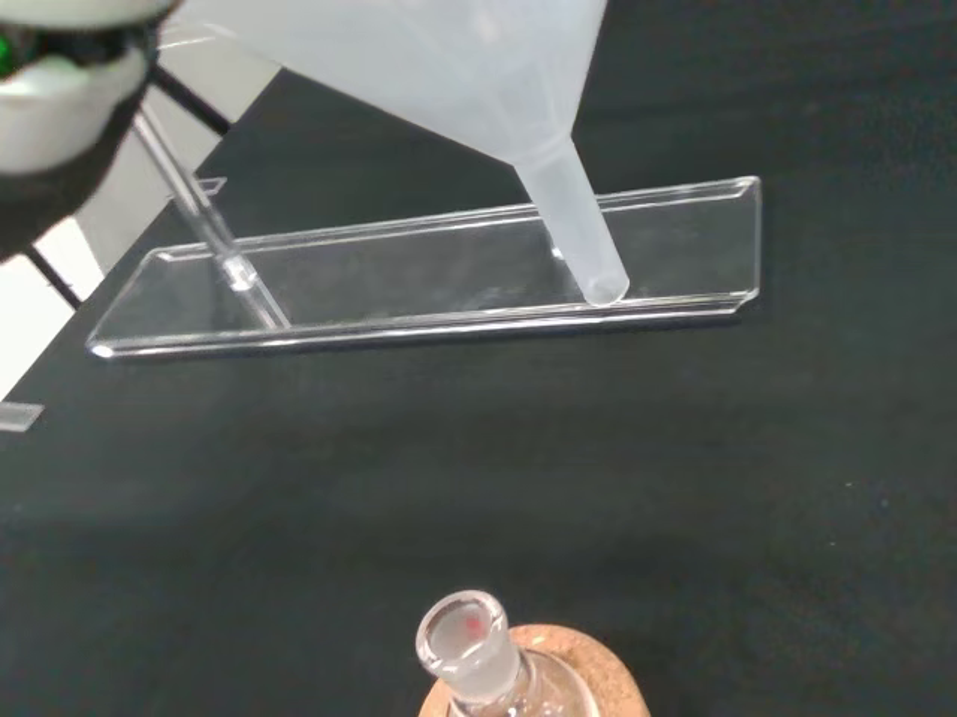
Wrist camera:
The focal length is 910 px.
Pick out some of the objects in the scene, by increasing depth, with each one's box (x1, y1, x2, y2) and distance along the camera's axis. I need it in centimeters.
clear glass flask: [416, 590, 598, 717], 25.5 cm
clear plastic tray: [88, 178, 761, 358], 47.7 cm

